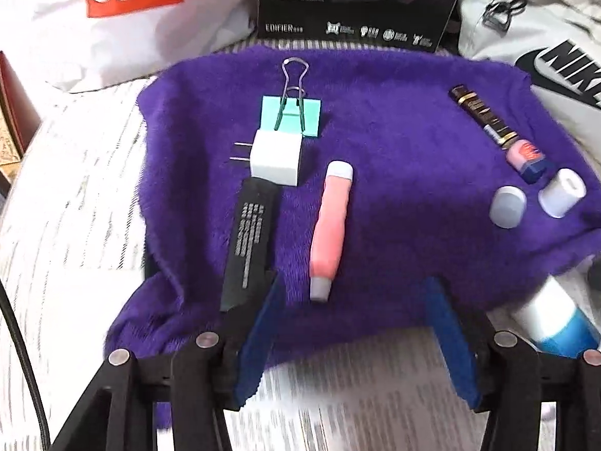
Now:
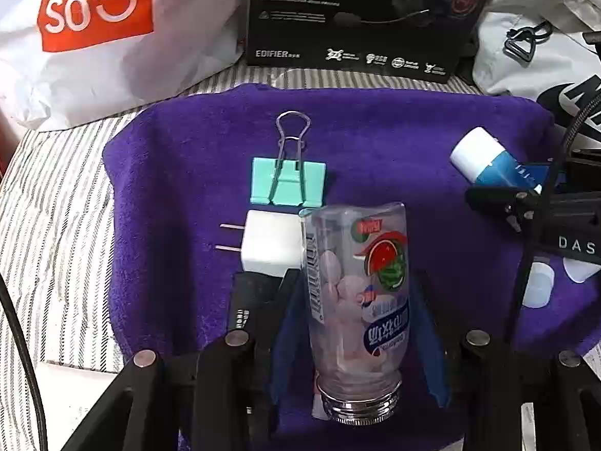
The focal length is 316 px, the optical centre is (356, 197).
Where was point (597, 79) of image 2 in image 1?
[569, 43]
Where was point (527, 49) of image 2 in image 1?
[503, 20]
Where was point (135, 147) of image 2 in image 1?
[166, 88]
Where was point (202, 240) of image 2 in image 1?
[217, 159]
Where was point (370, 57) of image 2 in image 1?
[364, 30]
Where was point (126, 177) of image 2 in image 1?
[159, 108]
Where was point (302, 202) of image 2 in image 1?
[302, 131]
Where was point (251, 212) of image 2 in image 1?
[259, 132]
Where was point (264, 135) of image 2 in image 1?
[272, 85]
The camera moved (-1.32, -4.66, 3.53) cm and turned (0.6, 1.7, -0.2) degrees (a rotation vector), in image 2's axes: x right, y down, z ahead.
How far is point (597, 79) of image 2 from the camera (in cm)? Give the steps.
Same point in image 1: (569, 43)
Lens distortion: too large to triangulate
Estimated depth: about 23.1 cm
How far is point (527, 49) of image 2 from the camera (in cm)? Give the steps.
Same point in image 1: (503, 20)
Lens distortion: too large to triangulate
Estimated depth: about 26.1 cm
